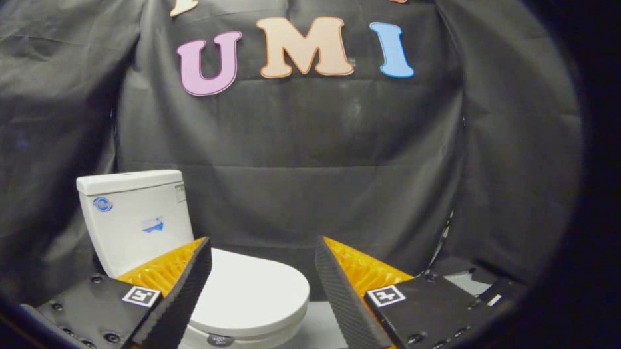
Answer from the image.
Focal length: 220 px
<question>How far is the white tank at <135, 219> from me, looking through this camera?</question>
<answer>Roughly 0.419 m from the viewpoint.</answer>
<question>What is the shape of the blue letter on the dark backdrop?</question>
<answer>The blue letter is shaped like a capital I with serifs at its top and bottom.</answer>
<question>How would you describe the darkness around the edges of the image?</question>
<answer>The image has dark, curved vignetting at its edges, most noticeably along the right side.</answer>
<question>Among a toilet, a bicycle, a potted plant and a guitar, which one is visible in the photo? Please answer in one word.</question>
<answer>Toilet</answer>
